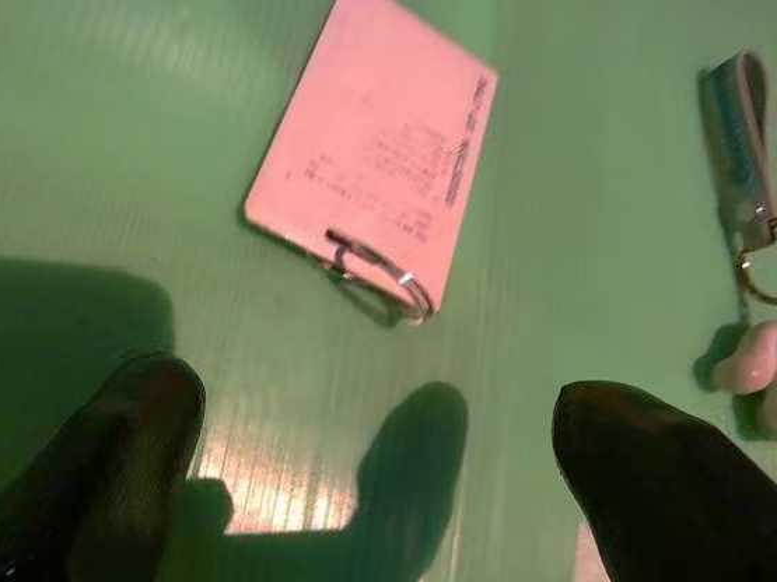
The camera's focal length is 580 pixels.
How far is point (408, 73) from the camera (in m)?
0.14
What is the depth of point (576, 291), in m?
0.16
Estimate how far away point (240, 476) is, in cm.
11.4
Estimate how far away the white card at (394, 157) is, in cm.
14.5
